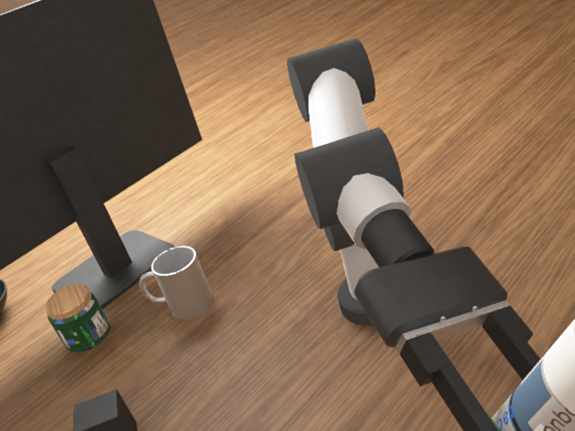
Query: Camera-to-box at column 105, row 424 range?
Result: ~82.2 centimeters
Query: How far away does the point at column 86, row 296 sit from the point where this was shot?
Result: ~104.2 centimeters
Query: Work out how far the point at column 0, row 142 is from the camera's viewpoint.
Result: ~103.4 centimeters
